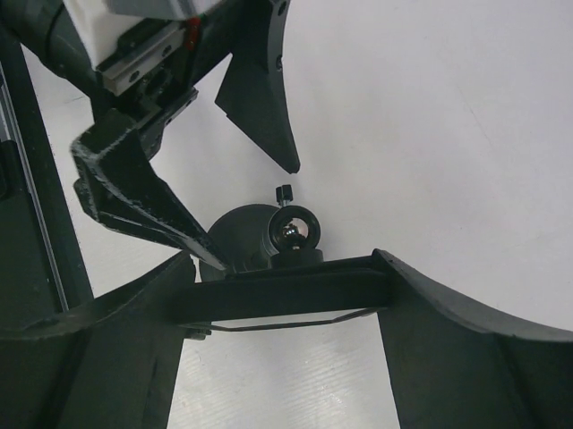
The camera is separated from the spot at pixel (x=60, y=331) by 6.9 cm.
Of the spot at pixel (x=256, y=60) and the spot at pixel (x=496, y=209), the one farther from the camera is the spot at pixel (x=496, y=209).
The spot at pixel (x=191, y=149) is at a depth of 37.8 cm.
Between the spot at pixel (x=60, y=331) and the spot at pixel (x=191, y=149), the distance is 32.9 cm.
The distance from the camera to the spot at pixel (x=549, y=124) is 37.8 cm.
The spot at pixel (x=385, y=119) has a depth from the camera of 38.2 cm.
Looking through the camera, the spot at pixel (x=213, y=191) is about 36.8 cm away.
